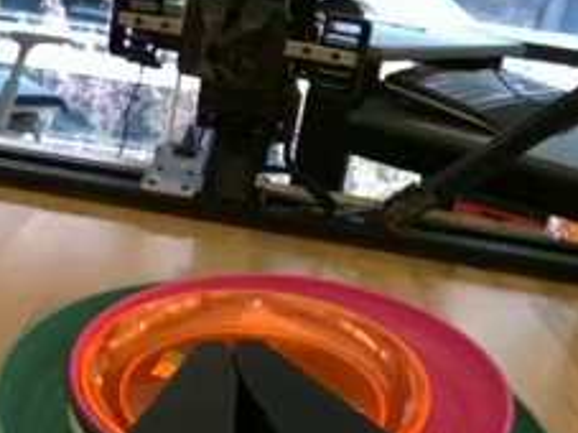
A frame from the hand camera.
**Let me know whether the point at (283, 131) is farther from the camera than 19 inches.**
Yes

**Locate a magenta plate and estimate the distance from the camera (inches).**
(464, 396), 15 inches

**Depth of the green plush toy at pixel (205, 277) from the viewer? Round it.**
This photo doesn't show any green plush toy.

